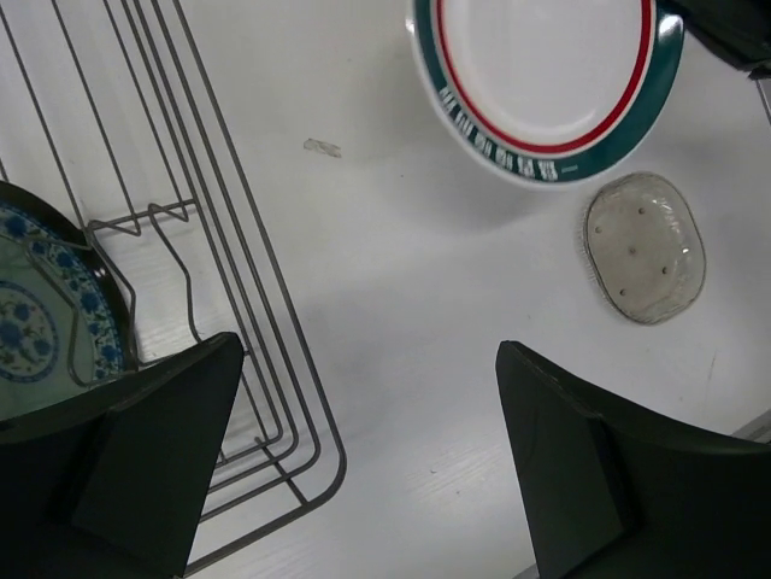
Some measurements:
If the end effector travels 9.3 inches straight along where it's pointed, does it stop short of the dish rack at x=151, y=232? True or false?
False

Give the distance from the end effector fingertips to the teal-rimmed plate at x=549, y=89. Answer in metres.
About 0.210 metres from the teal-rimmed plate at x=549, y=89.

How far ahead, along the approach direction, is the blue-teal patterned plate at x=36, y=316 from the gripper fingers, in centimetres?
About 6.6 centimetres.

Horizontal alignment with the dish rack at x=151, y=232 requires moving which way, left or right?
Left, judging by the image.

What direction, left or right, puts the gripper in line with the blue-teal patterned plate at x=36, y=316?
Left, judging by the image.

